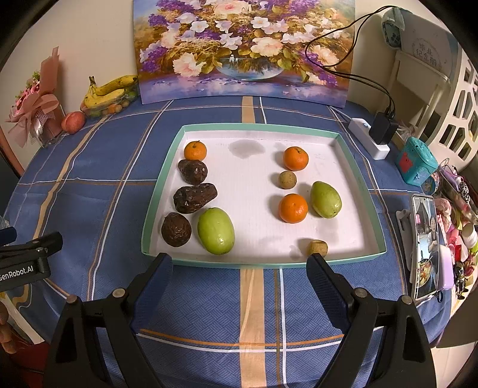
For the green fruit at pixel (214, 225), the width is 3.6 centimeters.
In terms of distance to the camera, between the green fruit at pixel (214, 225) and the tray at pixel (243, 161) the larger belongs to the tray.
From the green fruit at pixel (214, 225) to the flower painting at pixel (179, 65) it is 43.3 centimeters.
